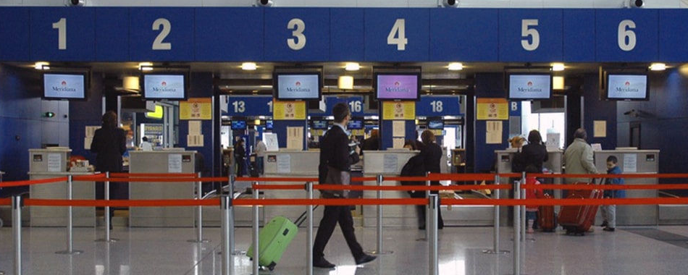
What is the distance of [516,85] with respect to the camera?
39.0 ft

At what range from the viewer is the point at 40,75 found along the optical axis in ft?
41.8

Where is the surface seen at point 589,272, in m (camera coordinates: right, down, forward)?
(2.48, 1.37, 7.07)

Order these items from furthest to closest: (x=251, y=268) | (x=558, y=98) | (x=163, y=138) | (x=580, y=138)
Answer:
(x=163, y=138) > (x=558, y=98) > (x=580, y=138) > (x=251, y=268)

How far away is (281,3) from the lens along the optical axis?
39.8ft

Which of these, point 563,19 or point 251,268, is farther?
point 563,19

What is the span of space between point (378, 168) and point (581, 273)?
14.8ft

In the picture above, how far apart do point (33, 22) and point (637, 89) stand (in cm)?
1004

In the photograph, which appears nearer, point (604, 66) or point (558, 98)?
point (604, 66)

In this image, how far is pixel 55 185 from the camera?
443 inches

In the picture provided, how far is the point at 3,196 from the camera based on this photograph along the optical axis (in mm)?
11866

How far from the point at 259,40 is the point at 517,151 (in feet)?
15.5

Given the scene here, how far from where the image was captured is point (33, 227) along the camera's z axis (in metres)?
10.9

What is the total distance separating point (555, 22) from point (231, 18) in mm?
5314

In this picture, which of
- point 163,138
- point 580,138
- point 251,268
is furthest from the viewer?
point 163,138

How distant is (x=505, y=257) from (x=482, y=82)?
19.3 feet

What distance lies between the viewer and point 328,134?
7.11m

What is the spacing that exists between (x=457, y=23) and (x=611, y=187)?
4.91 metres

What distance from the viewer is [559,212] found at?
10361 millimetres

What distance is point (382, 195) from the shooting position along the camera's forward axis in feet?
35.8

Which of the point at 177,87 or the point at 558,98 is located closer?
the point at 177,87

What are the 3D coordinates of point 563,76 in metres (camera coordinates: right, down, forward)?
(4.43, -1.23, 14.04)

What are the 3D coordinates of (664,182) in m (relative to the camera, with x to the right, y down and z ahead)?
(5.80, 0.81, 12.62)
